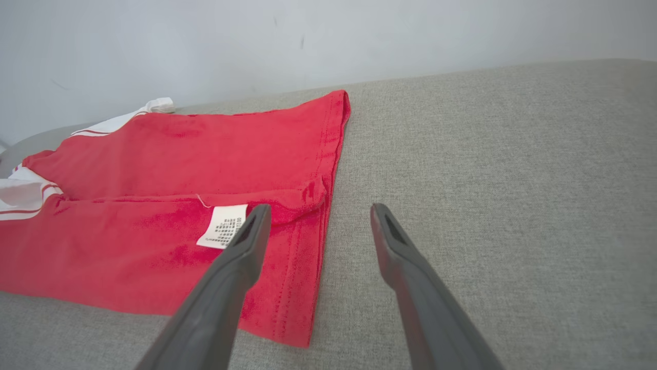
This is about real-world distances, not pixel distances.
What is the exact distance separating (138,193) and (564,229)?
1.010 feet

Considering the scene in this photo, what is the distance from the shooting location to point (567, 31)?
12.37 inches

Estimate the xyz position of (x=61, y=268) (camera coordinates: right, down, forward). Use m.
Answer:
(-0.189, 0.060, 0.170)

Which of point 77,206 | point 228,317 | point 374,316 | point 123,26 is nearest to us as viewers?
point 228,317

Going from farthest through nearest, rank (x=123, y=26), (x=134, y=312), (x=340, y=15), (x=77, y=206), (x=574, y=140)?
(x=123, y=26)
(x=340, y=15)
(x=77, y=206)
(x=574, y=140)
(x=134, y=312)

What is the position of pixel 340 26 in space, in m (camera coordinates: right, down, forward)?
(0.019, -0.223, 0.356)

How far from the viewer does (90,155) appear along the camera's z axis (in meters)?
0.281

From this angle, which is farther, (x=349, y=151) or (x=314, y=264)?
(x=349, y=151)

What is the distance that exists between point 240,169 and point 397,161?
128mm

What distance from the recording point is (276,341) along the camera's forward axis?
0.126 m

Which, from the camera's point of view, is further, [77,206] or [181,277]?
[77,206]

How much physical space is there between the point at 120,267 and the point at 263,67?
1.198 ft

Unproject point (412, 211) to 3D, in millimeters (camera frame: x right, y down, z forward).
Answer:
(54, 18, 158)

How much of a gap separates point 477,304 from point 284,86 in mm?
425

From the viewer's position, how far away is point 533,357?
0.347ft

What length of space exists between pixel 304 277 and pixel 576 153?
0.197 m

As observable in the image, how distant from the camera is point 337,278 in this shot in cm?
14.2

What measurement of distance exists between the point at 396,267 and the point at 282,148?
165 mm

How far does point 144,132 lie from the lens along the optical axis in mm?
281

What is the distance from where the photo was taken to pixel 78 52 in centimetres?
44.4

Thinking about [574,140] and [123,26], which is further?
[123,26]

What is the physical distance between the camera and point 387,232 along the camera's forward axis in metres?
0.087

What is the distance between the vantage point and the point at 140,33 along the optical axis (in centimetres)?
40.3
